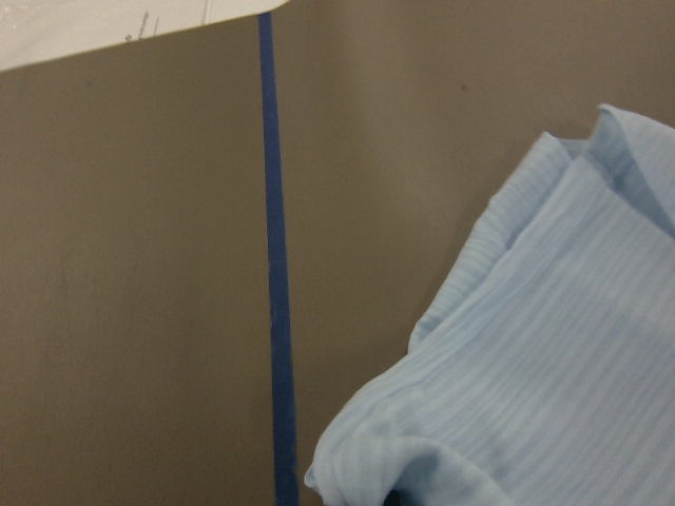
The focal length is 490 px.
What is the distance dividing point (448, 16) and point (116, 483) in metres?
0.337

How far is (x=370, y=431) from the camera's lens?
203mm

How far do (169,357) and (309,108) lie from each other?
0.173 metres

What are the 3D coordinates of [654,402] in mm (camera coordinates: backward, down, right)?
(-193, 58, 125)

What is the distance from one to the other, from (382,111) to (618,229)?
147 millimetres

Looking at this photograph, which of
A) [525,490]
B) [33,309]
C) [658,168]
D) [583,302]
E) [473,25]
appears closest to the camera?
[525,490]

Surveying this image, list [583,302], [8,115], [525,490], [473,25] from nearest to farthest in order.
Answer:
1. [525,490]
2. [583,302]
3. [473,25]
4. [8,115]

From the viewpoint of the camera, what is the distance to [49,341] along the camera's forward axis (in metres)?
0.258

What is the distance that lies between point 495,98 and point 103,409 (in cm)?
27.0

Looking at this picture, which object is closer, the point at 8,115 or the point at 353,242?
the point at 353,242

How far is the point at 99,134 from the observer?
1.086 ft

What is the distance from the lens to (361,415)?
0.687 feet

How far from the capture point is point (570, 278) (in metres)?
0.225

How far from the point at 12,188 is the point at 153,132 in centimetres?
9.9

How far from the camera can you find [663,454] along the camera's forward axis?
18.4cm

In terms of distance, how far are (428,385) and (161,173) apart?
0.205 metres

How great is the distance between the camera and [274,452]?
211 mm

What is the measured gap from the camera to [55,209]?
0.304 m

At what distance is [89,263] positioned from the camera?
0.915 feet

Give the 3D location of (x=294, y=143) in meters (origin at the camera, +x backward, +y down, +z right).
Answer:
(-0.298, -0.068, -0.026)

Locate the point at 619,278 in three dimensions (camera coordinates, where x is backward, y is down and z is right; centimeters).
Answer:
(-22.1, 1.0, 12.7)

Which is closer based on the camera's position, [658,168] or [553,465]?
[553,465]

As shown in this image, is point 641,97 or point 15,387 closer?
point 15,387
